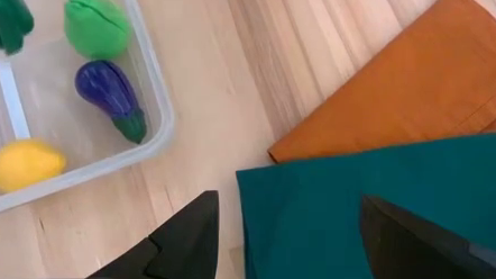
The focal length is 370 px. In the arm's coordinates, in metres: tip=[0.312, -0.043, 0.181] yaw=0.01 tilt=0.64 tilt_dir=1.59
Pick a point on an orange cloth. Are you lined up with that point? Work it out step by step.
Orange cloth: at (450, 83)
Going straight down, the gripper lands at: (268, 236)
Offset right in the image ≈ 0.157 m
Offset up in the image ≈ 0.126 m
Image right, in the arm's axes = (cos(yaw), sin(yaw)) = (cos(0.01), sin(0.01)) = (1.000, 0.010)
Image up, in the arm's axes = (-sin(yaw), cos(yaw)) = (-0.010, 1.000)
Move = offset right × image right + offset up × image up = 0.157 × (1.000, 0.010) + 0.126 × (-0.010, 1.000) = (0.156, 0.128) m
New position = tip + move = (0.312, -0.043) + (0.156, 0.128) = (0.468, 0.085) m
Length of the move = √(0.156² + 0.128²) = 0.202 m
Lined up (within 0.02 m)? 0.202 ≥ 0.02, so no
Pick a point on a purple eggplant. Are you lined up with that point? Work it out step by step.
Purple eggplant: at (103, 87)
Going straight down, the gripper lands at: (268, 236)
Offset right in the image ≈ -0.124 m
Offset up in the image ≈ 0.108 m
Image right, in the arm's axes = (cos(yaw), sin(yaw)) = (cos(0.01), sin(0.01)) = (1.000, 0.010)
Image up, in the arm's axes = (-sin(yaw), cos(yaw)) = (-0.010, 1.000)
Move = offset right × image right + offset up × image up = -0.124 × (1.000, 0.010) + 0.108 × (-0.010, 1.000) = (-0.125, 0.107) m
New position = tip + move = (0.312, -0.043) + (-0.125, 0.107) = (0.187, 0.064) m
Length of the move = √((-0.125)² + 0.107²) = 0.165 m
Lined up (within 0.02 m)? 0.165 ≥ 0.02, so no
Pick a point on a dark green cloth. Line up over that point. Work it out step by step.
Dark green cloth: at (468, 181)
Going straight down, the gripper lands at: (268, 236)
Offset right in the image ≈ 0.155 m
Offset up in the image ≈ 0.041 m
Image right, in the arm's axes = (cos(yaw), sin(yaw)) = (cos(0.01), sin(0.01)) = (1.000, 0.010)
Image up, in the arm's axes = (-sin(yaw), cos(yaw)) = (-0.010, 1.000)
Move = offset right × image right + offset up × image up = 0.155 × (1.000, 0.010) + 0.041 × (-0.010, 1.000) = (0.155, 0.043) m
New position = tip + move = (0.312, -0.043) + (0.155, 0.043) = (0.467, 0.000) m
Length of the move = √(0.155² + 0.043²) = 0.161 m
Lined up before the move (within 0.02 m)? 0.161 ≥ 0.02, so no
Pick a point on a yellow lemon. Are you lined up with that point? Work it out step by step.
Yellow lemon: at (26, 162)
Going straight down, the gripper lands at: (268, 236)
Offset right in the image ≈ -0.171 m
Offset up in the image ≈ 0.049 m
Image right, in the arm's axes = (cos(yaw), sin(yaw)) = (cos(0.01), sin(0.01)) = (1.000, 0.010)
Image up, in the arm's axes = (-sin(yaw), cos(yaw)) = (-0.010, 1.000)
Move = offset right × image right + offset up × image up = -0.171 × (1.000, 0.010) + 0.049 × (-0.010, 1.000) = (-0.171, 0.047) m
New position = tip + move = (0.312, -0.043) + (-0.171, 0.047) = (0.141, 0.004) m
Length of the move = √((-0.171)² + 0.047²) = 0.177 m
Lined up (within 0.02 m)? 0.177 ≥ 0.02, so no
